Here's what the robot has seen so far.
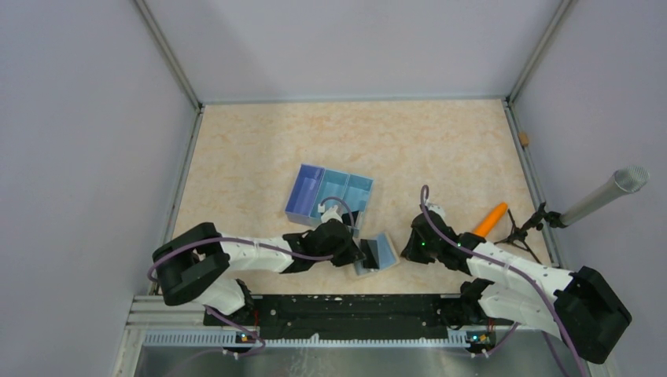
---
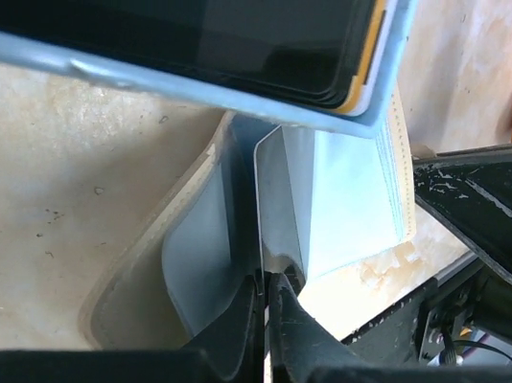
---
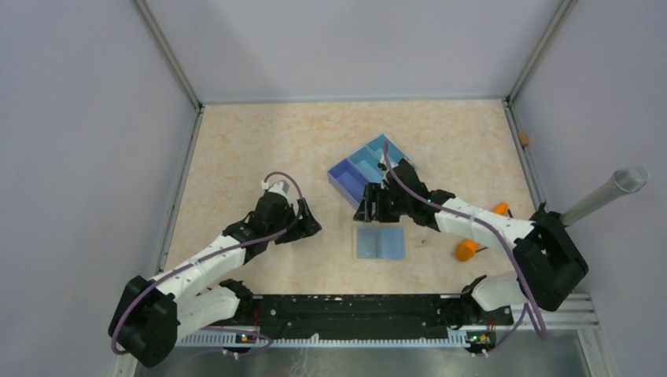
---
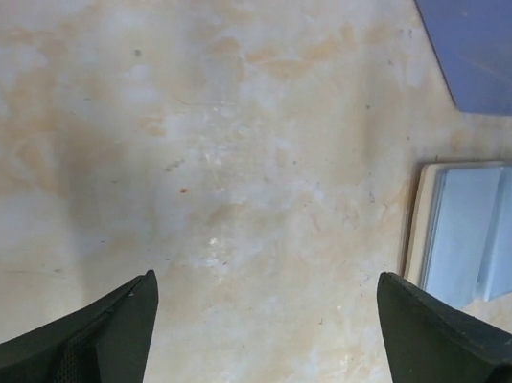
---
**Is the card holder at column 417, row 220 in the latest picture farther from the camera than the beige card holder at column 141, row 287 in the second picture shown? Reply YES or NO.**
YES.

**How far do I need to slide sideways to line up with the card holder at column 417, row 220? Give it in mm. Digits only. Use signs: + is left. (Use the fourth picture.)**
-89

